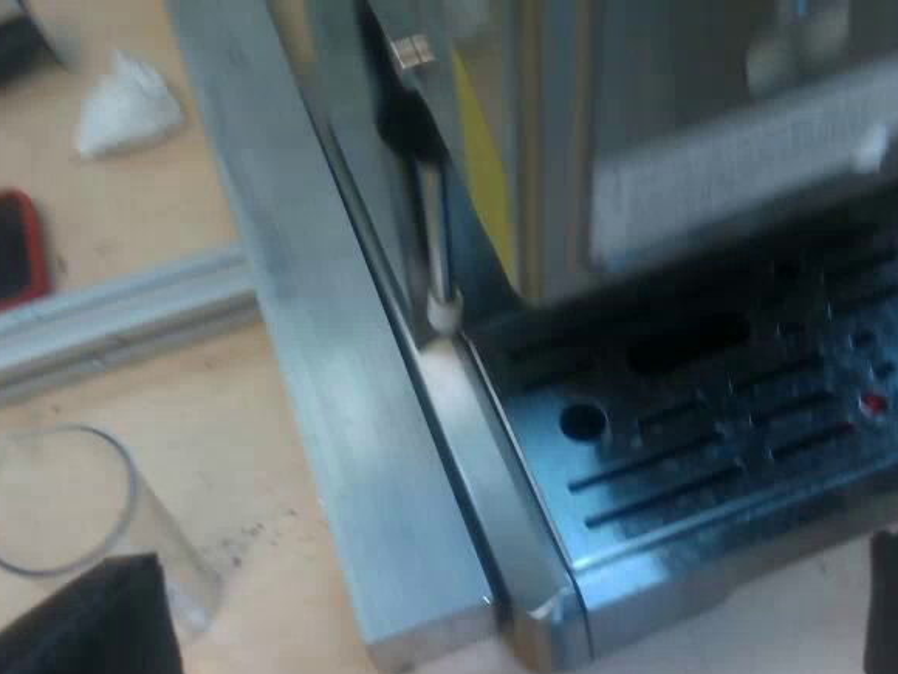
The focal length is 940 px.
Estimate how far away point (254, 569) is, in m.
0.41
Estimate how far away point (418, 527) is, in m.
0.36
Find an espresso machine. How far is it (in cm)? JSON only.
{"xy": [726, 140], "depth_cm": 18.2}
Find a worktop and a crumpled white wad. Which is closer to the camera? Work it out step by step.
Worktop: at (214, 512), depth ≈ 42.2 cm
Crumpled white wad: at (124, 106), depth ≈ 50.8 cm
Comparison: 42.2 < 50.8
Answer: worktop
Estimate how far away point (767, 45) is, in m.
0.17
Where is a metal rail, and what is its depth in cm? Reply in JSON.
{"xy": [322, 357], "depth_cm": 39.8}
